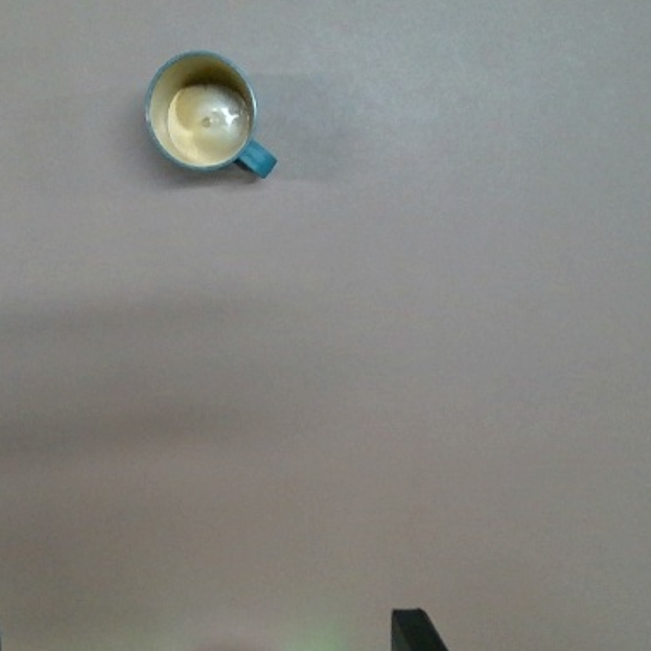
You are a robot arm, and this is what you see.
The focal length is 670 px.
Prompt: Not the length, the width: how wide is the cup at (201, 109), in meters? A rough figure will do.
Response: 0.09

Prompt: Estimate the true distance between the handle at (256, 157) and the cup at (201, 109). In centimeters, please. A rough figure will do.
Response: 7

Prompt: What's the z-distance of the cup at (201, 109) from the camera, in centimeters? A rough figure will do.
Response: 57

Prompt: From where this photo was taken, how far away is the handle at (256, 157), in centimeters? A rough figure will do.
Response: 56

